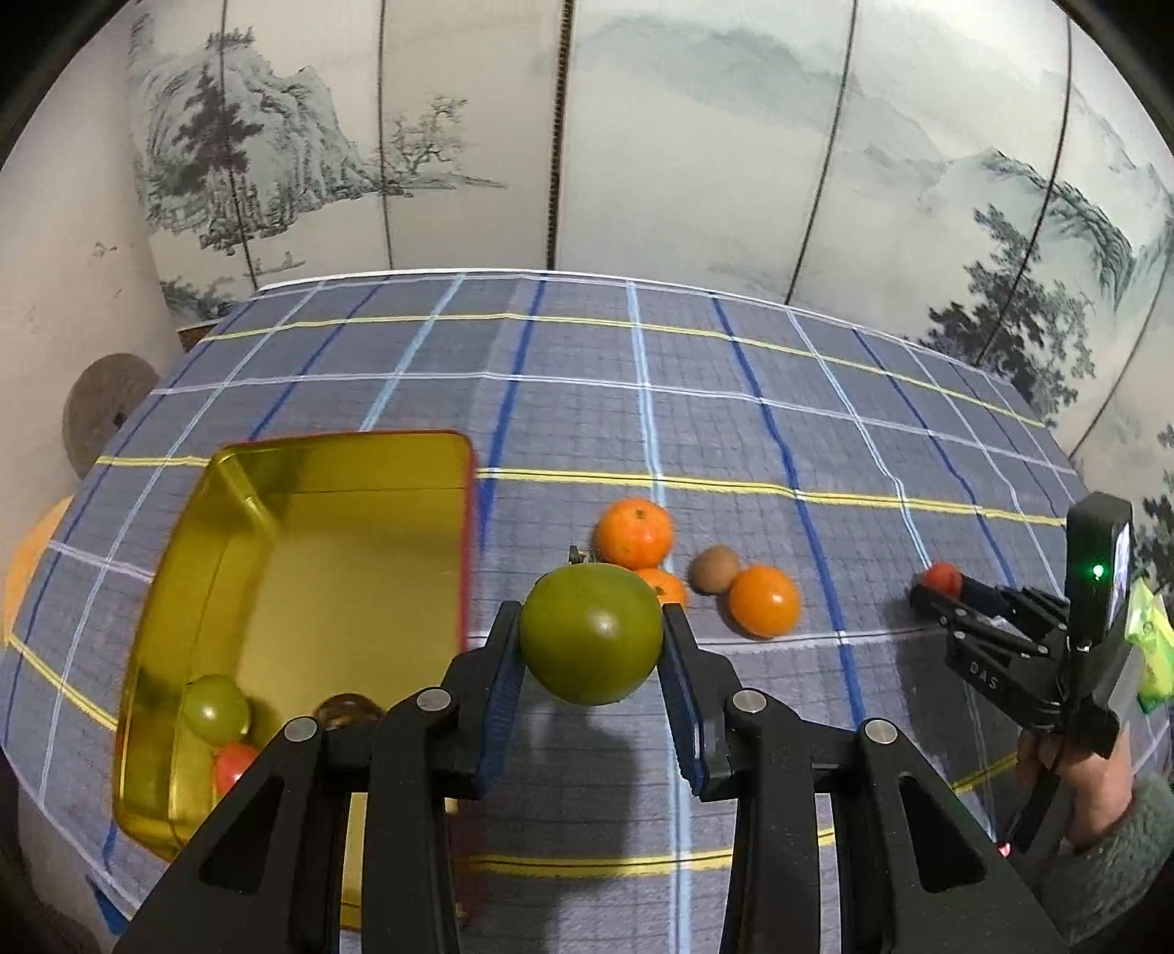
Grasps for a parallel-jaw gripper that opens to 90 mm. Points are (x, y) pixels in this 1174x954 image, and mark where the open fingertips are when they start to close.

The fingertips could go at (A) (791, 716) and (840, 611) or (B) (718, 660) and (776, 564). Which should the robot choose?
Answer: B

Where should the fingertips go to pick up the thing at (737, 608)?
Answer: [[693, 545], [786, 656]]

